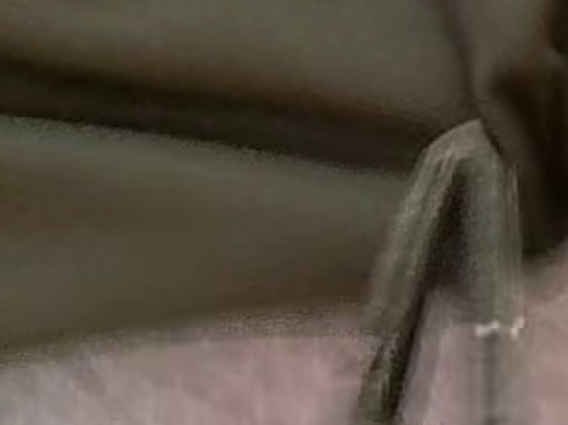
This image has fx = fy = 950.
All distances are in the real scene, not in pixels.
The point at <357, 85> and the point at <430, 141> are 0.5 in apart.
In the depth comparison of the point at <41, 68> and the point at <430, 141>, the closer one is the point at <430, 141>.
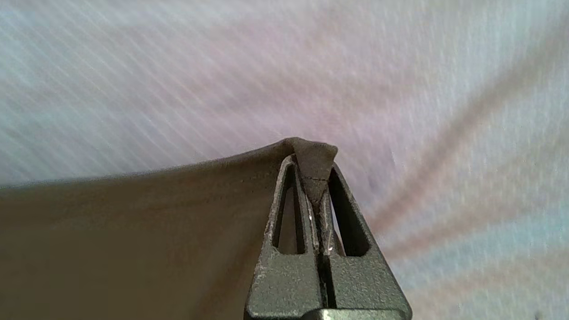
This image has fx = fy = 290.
The point at <188, 24> and the point at <448, 31> are 5.5 in apart.
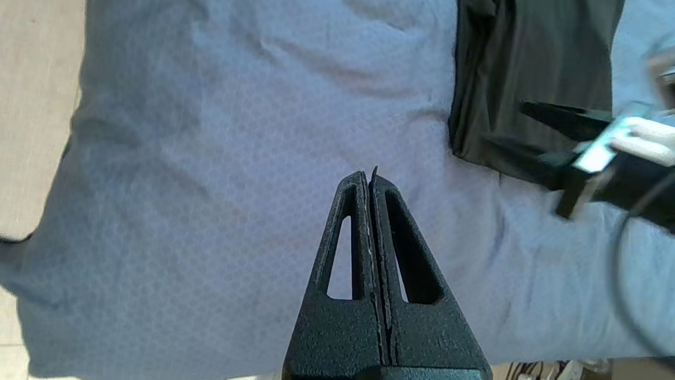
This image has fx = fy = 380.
The point at <131, 303> and the point at <517, 74> are 15.9 in apart.
